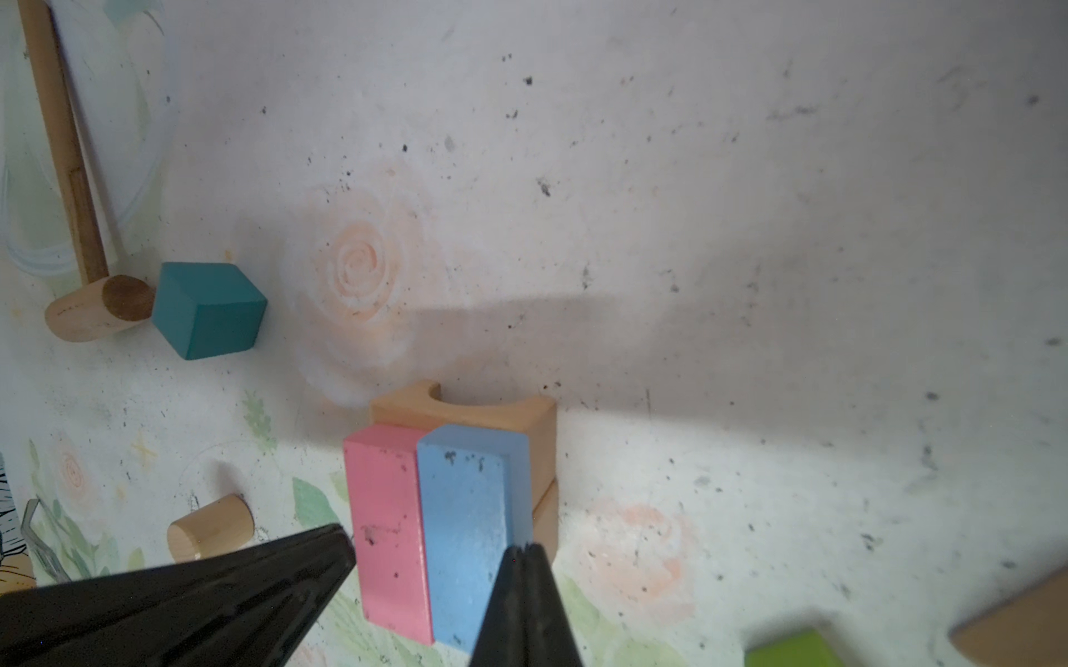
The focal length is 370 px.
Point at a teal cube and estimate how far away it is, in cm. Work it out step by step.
Position in the image: (209, 307)
Edges: (208, 356), (210, 263)
Apparent size = sqrt((210 - 208)^2 + (356 - 263)^2) = 93 px
Physical size ≈ 4.1 cm
Distance from the camera = focal length * physical size / apparent size = 370 * 4.1 / 93 = 16.3 cm
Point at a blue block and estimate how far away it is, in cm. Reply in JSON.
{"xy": [473, 462], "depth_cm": 9.6}
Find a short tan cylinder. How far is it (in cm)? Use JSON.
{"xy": [213, 531], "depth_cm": 20.6}
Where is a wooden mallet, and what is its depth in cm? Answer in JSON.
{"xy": [109, 304], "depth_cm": 20.1}
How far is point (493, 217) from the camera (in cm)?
13.1
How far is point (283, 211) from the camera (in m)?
0.170
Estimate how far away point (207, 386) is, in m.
0.219
